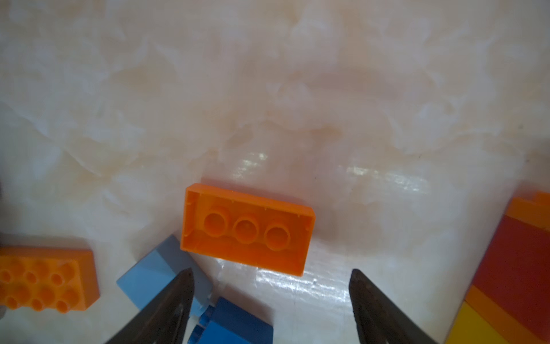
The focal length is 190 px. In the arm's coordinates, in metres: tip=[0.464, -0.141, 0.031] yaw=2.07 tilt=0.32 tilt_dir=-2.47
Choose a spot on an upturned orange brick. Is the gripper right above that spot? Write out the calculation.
Upturned orange brick: at (248, 231)
Going straight down, the gripper lands at: (271, 273)
Gap right in the image ≈ -0.012 m
Gap up in the image ≈ 0.019 m
Image right, in the arm's axes = (cos(yaw), sin(yaw)) = (cos(2.07), sin(2.07)) = (-0.479, 0.878)
Image up, in the arm's axes = (-sin(yaw), cos(yaw)) = (-0.878, -0.479)
Move = gap right · image right + gap up · image up = -0.012 · (-0.479, 0.878) + 0.019 · (-0.878, -0.479) = (-0.011, -0.020) m
New position = tip + move = (0.464, -0.141) + (-0.011, -0.020) = (0.453, -0.161) m
Length of the move = √((-0.011)² + (-0.020)²) = 0.023 m
Lined up (within 0.02 m)? 0.023 ≥ 0.02, so no
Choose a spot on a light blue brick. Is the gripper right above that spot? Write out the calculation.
Light blue brick: at (155, 275)
Going straight down, the gripper lands at: (271, 273)
Gap right in the image ≈ -0.061 m
Gap up in the image ≈ -0.004 m
Image right, in the arm's axes = (cos(yaw), sin(yaw)) = (cos(2.07), sin(2.07)) = (-0.479, 0.878)
Image up, in the arm's axes = (-sin(yaw), cos(yaw)) = (-0.878, -0.479)
Move = gap right · image right + gap up · image up = -0.061 · (-0.479, 0.878) + (-0.004) · (-0.878, -0.479) = (0.033, -0.052) m
New position = tip + move = (0.464, -0.141) + (0.033, -0.052) = (0.497, -0.193) m
Length of the move = √(0.033² + (-0.052)²) = 0.062 m
Lined up (within 0.02 m)? 0.062 ≥ 0.02, so no
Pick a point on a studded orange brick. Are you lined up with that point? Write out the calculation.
Studded orange brick: at (44, 279)
Going straight down, the gripper lands at: (271, 273)
Gap right in the image ≈ -0.136 m
Gap up in the image ≈ -0.015 m
Image right, in the arm's axes = (cos(yaw), sin(yaw)) = (cos(2.07), sin(2.07)) = (-0.479, 0.878)
Image up, in the arm's axes = (-sin(yaw), cos(yaw)) = (-0.878, -0.479)
Move = gap right · image right + gap up · image up = -0.136 · (-0.479, 0.878) + (-0.015) · (-0.878, -0.479) = (0.078, -0.112) m
New position = tip + move = (0.464, -0.141) + (0.078, -0.112) = (0.542, -0.253) m
Length of the move = √(0.078² + (-0.112)²) = 0.136 m
Lined up (within 0.02 m)? 0.136 ≥ 0.02, so no
